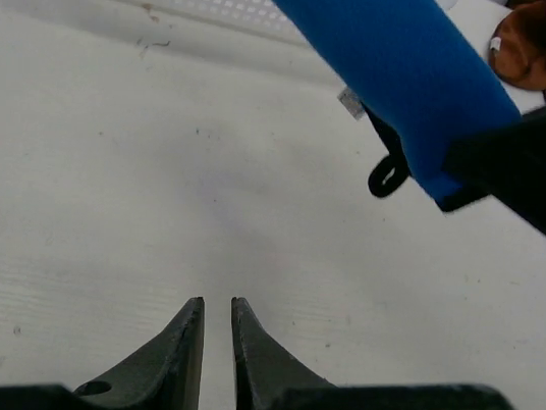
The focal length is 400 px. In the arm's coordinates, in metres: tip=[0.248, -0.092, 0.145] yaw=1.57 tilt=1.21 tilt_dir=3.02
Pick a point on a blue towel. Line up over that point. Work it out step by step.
Blue towel: at (391, 43)
Where the gripper would land: (166, 341)
Offset right in the image ~ 0.067 m
Offset up in the image ~ 0.111 m
Image right, in the arm's axes = (cos(yaw), sin(yaw)) = (cos(1.57), sin(1.57)) = (0.001, 1.000)
Image up, in the arm's axes = (-sin(yaw), cos(yaw)) = (-1.000, 0.001)
Move = offset right * image right + offset up * image up = 0.067 * (0.001, 1.000) + 0.111 * (-1.000, 0.001) = (-0.111, 0.067) m
New position = tip + move = (0.248, -0.092) + (-0.111, 0.067) = (0.137, -0.025) m
Distance to move = sqrt((-0.111)**2 + 0.067**2) = 0.130 m
Lined up before the move (within 0.02 m)? 0.130 >= 0.02, so no
